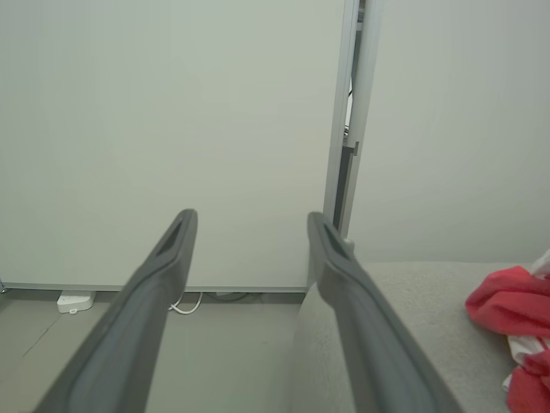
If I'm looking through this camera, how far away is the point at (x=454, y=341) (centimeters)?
30.9 centimeters or so.

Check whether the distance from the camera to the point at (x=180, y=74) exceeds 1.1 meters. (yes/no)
No

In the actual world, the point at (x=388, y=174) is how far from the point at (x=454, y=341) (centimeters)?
It's about 46.8 centimeters.

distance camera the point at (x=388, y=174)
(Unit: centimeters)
The camera is 71.1 centimeters from the point at (x=388, y=174).

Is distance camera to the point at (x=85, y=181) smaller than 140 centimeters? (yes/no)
Yes

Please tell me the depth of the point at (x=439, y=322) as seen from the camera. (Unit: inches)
I'd say 13.2 inches.

